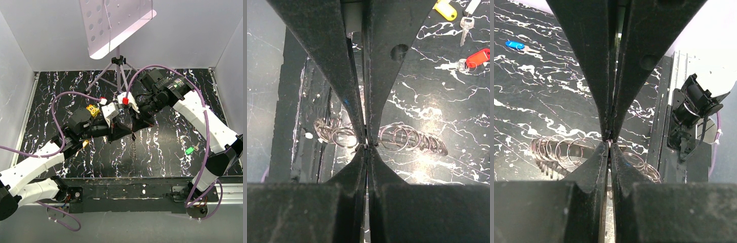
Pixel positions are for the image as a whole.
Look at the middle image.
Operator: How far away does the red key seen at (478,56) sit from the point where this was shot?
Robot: 36.8cm
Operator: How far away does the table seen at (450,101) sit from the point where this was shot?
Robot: 38.4cm
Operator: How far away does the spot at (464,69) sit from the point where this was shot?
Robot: 37.6cm
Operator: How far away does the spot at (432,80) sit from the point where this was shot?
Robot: 38.8cm
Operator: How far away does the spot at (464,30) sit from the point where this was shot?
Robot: 37.3cm
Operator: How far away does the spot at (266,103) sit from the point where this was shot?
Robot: 45.2cm
